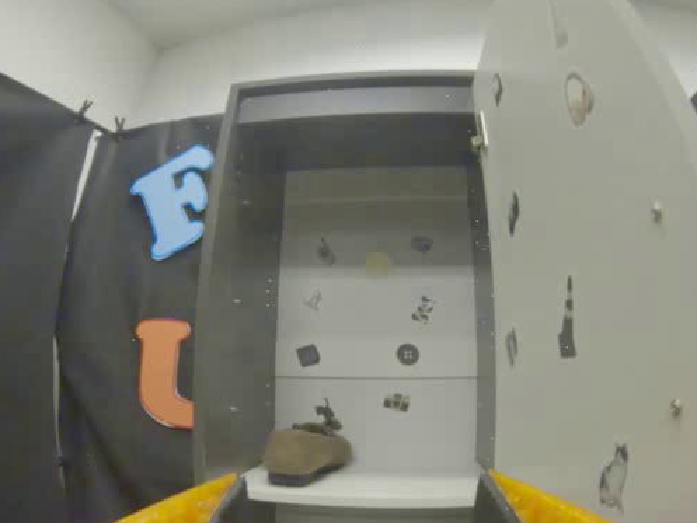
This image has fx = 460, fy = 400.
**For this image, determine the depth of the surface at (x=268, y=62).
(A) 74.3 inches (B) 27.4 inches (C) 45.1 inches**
A

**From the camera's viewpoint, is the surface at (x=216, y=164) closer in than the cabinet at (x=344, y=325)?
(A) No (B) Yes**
B

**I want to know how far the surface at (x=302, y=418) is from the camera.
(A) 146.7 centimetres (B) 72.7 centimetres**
B

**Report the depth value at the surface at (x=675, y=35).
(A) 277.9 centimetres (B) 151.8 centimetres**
B

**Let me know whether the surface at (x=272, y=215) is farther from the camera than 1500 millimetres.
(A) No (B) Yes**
A

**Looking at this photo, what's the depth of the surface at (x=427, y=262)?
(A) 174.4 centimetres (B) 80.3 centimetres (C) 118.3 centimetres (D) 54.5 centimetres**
B

